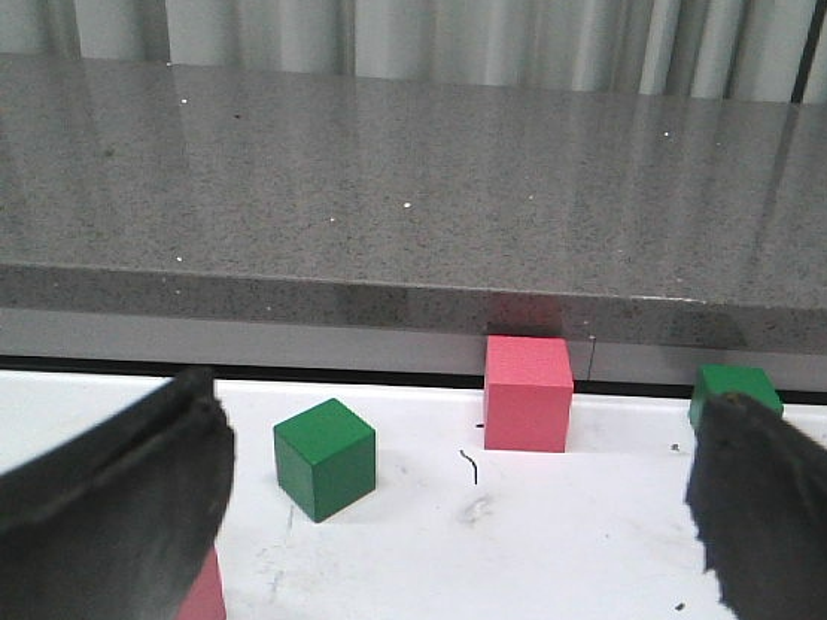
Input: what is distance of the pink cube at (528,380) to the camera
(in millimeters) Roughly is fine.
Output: 509 mm
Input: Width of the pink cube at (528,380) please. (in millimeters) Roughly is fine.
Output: 60 mm
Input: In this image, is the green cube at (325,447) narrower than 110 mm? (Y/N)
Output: Y
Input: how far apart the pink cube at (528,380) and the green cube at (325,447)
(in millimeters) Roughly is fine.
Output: 144 mm
